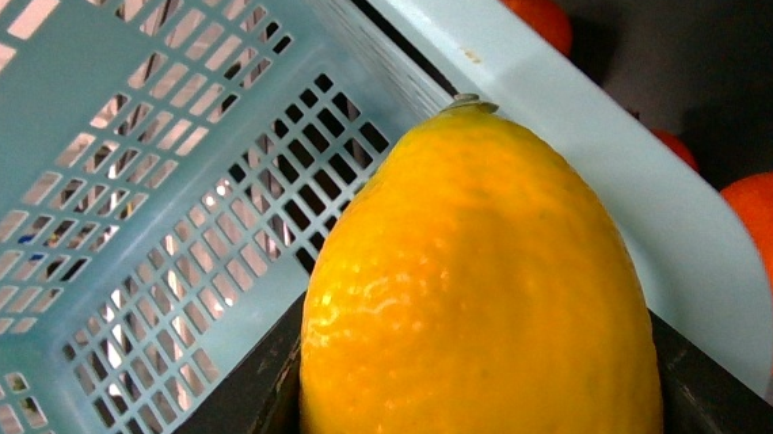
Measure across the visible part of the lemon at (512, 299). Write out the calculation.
Physical size ≈ 4.6 cm
Edge pixels: (305, 299), (643, 299)
Size in the image = 643 - 305 = 338 px
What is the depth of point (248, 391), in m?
0.07
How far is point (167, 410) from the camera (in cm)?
32.4
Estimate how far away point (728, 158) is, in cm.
31.7
